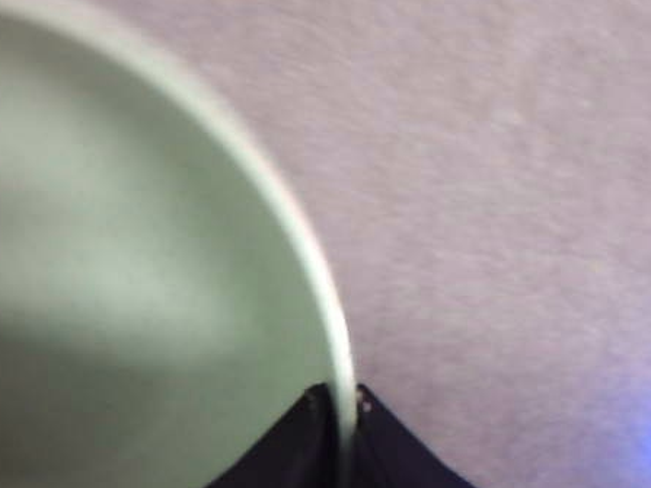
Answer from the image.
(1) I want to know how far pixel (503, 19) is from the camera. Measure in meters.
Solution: 0.283m
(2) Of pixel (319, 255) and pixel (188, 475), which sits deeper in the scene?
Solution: pixel (319, 255)
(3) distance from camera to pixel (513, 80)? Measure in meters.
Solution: 0.275m
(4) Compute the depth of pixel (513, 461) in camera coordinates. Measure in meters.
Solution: 0.231m
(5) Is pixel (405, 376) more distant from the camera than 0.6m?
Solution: no
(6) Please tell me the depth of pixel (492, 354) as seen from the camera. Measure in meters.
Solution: 0.242m
